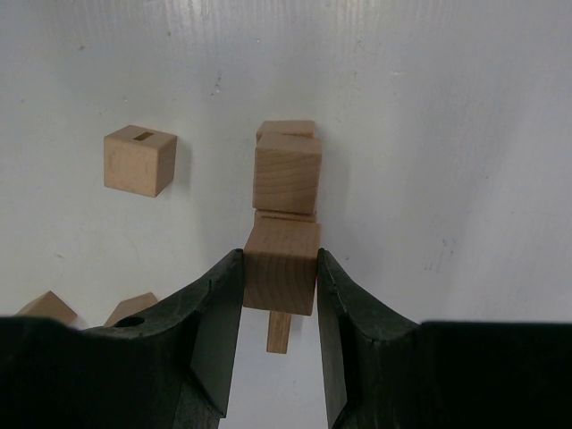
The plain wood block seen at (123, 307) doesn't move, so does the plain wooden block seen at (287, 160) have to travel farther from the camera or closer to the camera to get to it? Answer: Farther
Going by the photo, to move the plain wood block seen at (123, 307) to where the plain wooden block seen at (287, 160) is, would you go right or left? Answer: Right
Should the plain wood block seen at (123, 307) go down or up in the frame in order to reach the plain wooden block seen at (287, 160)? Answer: Up
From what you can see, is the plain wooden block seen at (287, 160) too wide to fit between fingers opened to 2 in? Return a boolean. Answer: False
